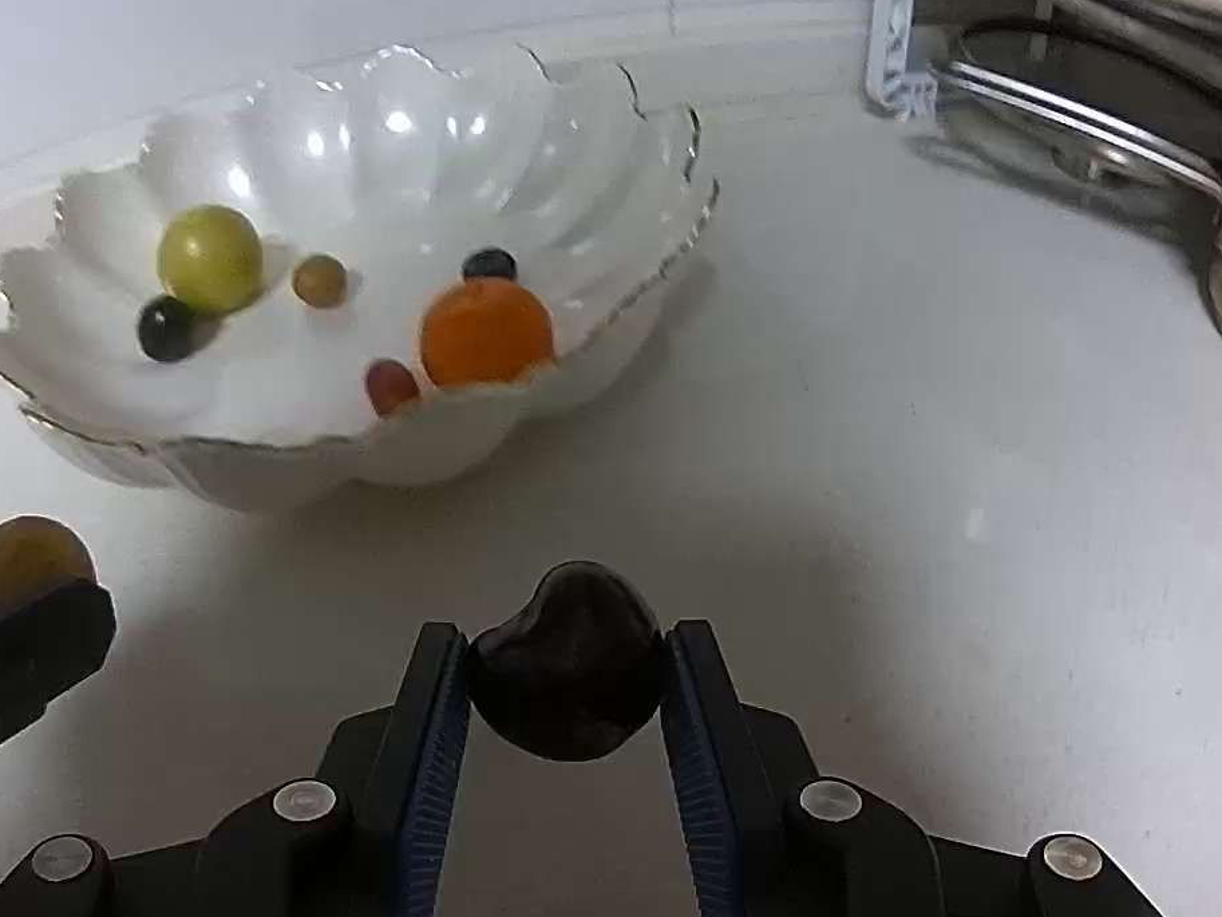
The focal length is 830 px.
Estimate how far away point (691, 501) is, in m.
0.257
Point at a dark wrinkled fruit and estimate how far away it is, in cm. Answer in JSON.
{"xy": [562, 676], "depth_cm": 10.9}
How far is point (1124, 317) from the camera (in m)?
0.312
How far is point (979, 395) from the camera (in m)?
0.282
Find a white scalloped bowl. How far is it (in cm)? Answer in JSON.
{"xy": [399, 163], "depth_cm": 38.7}
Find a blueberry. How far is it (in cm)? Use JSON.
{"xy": [167, 327], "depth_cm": 30.1}
